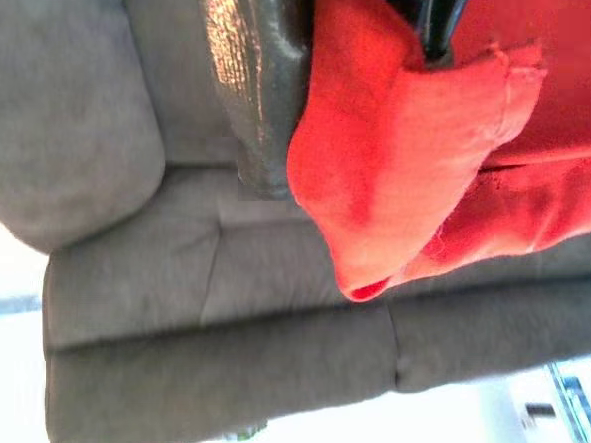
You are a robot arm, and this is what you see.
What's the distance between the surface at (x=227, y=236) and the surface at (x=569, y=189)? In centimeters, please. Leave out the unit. 76.2
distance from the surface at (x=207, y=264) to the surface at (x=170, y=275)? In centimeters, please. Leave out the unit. 7.4
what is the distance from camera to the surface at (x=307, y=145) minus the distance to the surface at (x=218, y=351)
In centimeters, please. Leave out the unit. -72.8
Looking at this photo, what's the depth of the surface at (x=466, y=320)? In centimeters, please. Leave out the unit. 91.4
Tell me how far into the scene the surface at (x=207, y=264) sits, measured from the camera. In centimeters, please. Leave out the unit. 80.6
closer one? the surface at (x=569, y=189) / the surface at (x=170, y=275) surface at (x=569, y=189)
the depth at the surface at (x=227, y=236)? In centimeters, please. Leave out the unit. 82.6
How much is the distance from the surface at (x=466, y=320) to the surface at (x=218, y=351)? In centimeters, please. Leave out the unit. 56.8
